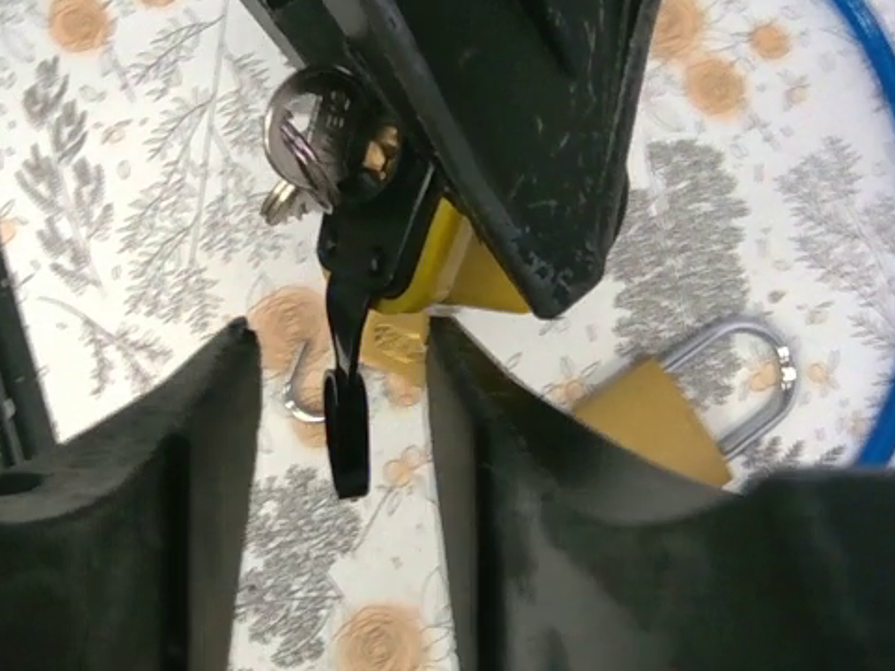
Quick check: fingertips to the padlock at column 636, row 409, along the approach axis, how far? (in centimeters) 8.8
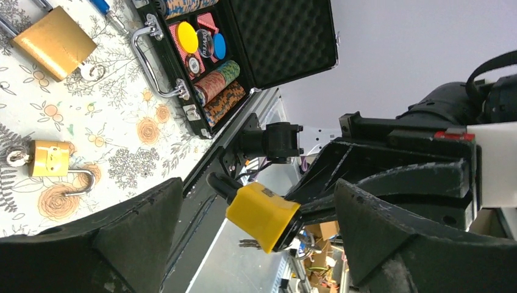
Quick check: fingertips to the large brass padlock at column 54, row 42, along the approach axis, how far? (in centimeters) 17.5
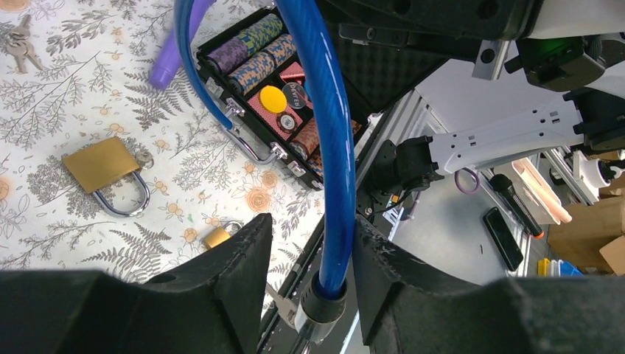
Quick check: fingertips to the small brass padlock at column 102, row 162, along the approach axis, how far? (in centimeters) 18.4
